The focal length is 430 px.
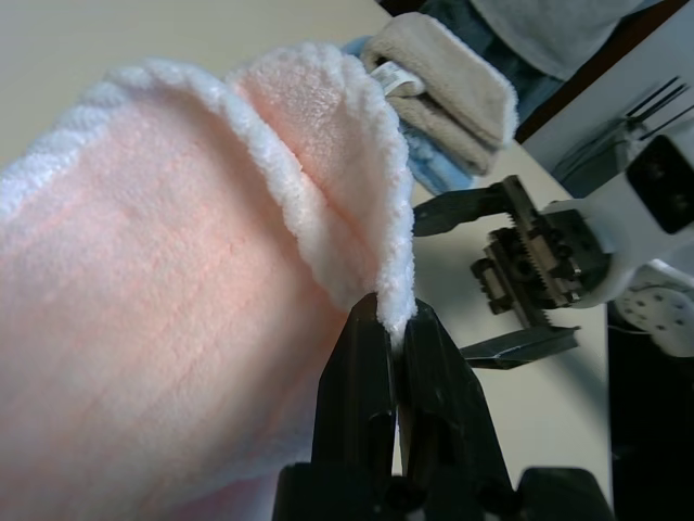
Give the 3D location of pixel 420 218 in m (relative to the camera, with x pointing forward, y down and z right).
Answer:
(0.234, -0.025, 0.040)

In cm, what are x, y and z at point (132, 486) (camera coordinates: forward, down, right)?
(13.0, 6.8, -6.6)

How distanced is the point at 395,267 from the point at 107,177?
0.350 feet

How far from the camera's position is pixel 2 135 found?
20.8 centimetres

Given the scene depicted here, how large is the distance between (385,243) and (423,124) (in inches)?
12.39

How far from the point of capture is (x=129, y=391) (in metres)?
0.138

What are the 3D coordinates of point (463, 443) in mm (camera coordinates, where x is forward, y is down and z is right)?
(70, 30, 19)

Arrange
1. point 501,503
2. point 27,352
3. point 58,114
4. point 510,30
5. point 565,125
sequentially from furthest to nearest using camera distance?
point 565,125 → point 510,30 → point 58,114 → point 27,352 → point 501,503

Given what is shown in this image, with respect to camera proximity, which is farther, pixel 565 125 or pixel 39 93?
pixel 565 125

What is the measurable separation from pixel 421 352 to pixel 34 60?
27.7 cm

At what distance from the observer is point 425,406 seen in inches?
3.03

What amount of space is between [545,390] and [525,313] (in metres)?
0.151

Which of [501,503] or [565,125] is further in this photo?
[565,125]

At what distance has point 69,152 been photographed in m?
0.145

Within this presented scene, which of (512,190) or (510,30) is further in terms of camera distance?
(510,30)

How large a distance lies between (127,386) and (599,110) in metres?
1.581

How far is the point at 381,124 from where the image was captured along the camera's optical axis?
5.03 inches

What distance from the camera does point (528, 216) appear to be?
235mm

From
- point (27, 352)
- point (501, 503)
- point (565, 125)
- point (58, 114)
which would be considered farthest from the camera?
point (565, 125)

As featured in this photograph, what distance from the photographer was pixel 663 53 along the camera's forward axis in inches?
46.51

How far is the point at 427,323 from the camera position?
10.1 centimetres

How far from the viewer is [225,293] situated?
0.149 metres

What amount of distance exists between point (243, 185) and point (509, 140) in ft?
1.070
